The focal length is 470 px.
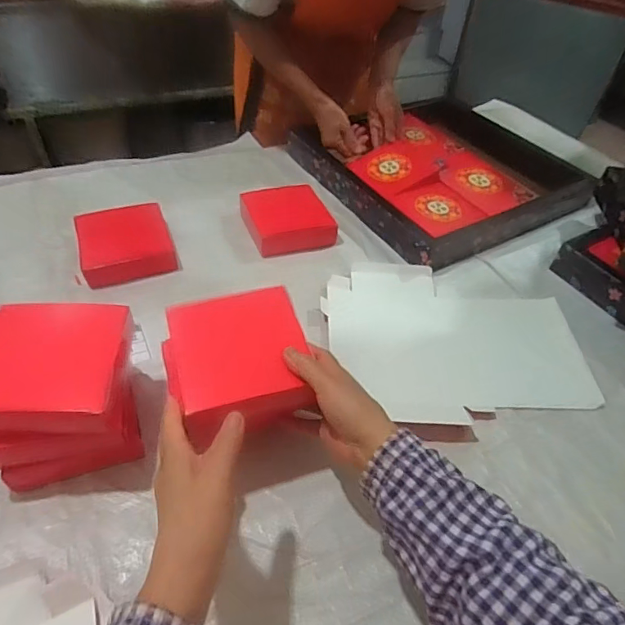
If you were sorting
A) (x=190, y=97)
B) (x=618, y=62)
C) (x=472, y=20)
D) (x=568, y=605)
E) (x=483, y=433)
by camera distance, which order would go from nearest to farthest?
(x=568, y=605) → (x=483, y=433) → (x=190, y=97) → (x=618, y=62) → (x=472, y=20)

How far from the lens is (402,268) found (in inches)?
28.45

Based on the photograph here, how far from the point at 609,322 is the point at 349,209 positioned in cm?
43.8

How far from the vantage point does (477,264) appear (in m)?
0.749

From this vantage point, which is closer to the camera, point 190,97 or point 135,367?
point 135,367

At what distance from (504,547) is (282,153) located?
0.810 metres

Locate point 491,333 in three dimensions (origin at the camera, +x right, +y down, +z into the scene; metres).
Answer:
(0.252, 0.029, 0.660)

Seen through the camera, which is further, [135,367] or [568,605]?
[135,367]

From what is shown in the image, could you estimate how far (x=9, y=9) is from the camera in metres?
1.257

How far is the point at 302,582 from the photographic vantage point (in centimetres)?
43.2

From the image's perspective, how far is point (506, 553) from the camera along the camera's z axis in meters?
0.323

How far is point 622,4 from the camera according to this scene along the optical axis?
1.650 m

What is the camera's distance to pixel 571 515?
0.490m

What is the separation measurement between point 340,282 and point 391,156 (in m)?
0.295

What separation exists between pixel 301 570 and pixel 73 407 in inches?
10.13

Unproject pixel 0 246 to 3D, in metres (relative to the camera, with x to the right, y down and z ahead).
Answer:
(-0.472, -0.100, 0.709)

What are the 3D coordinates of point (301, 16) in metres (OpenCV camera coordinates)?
(-0.018, -0.478, 0.757)

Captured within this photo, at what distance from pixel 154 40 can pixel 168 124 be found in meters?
0.271

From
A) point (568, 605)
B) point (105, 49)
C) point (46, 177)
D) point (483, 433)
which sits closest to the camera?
point (568, 605)

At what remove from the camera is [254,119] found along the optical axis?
3.192ft

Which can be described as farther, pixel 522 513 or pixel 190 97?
pixel 190 97

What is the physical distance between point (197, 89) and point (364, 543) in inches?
64.41

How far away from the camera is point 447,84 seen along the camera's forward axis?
2439 millimetres
